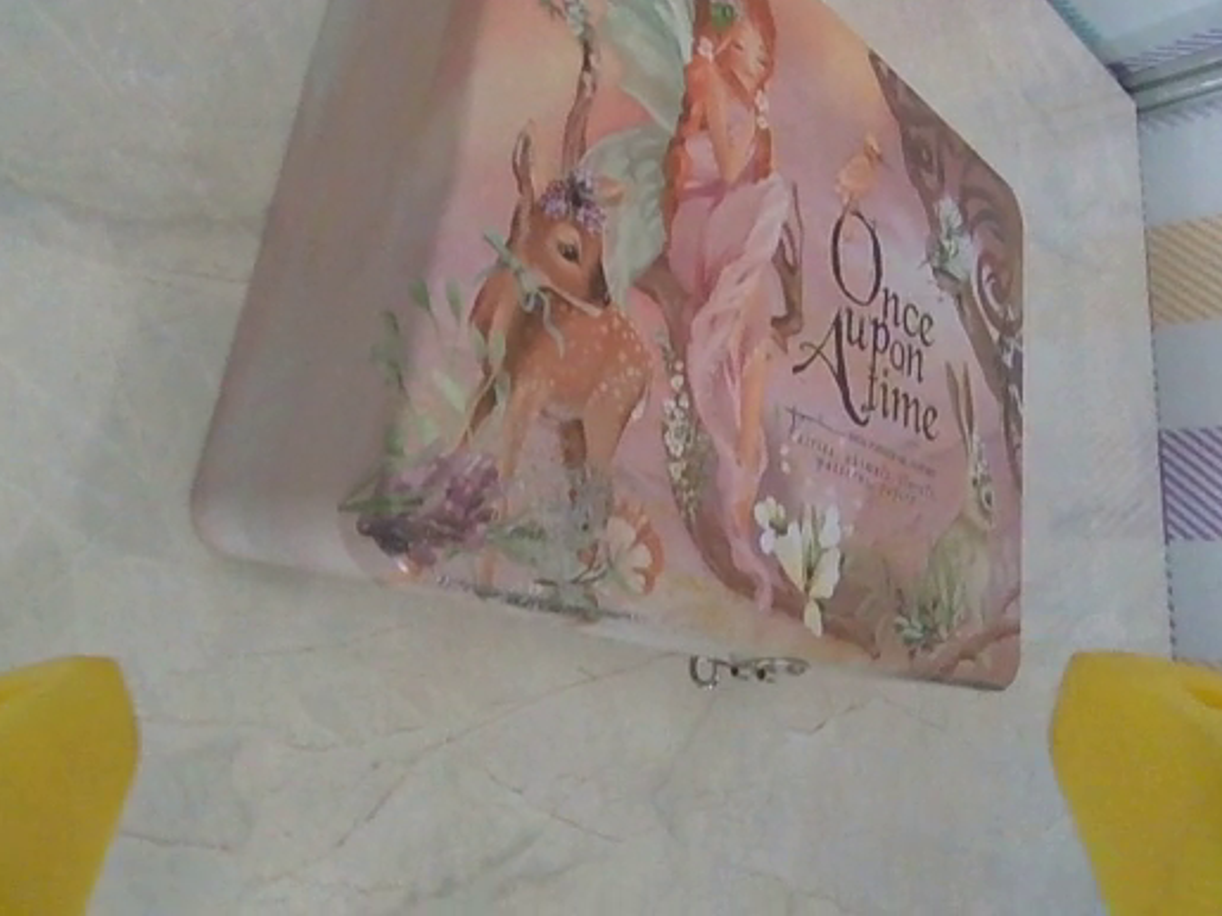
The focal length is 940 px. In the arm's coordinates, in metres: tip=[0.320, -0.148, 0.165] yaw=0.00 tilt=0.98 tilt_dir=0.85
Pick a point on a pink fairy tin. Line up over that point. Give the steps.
Pink fairy tin: at (632, 323)
Spot straight below the gripper: (97, 632)
Offset right in the picture ≈ 0.068 m
Offset up in the picture ≈ 0.062 m
Picture right, in the arm's axes = (cos(yaw), sin(yaw)) = (cos(0.00), sin(0.00)) = (1.000, 0.000)
Picture up, in the arm's axes = (-sin(yaw), cos(yaw)) = (0.000, 1.000)
Move = offset right × picture right + offset up × picture up = 0.068 × (1.000, 0.000) + 0.062 × (0.000, 1.000) = (0.068, 0.062) m
Target = tip + move = (0.320, -0.148) + (0.068, 0.062) = (0.388, -0.086) m
Distance to move = √(0.068² + 0.062²) = 0.092 m
Lined up before moving (within 0.02 m)? 0.092 ≥ 0.02, so no
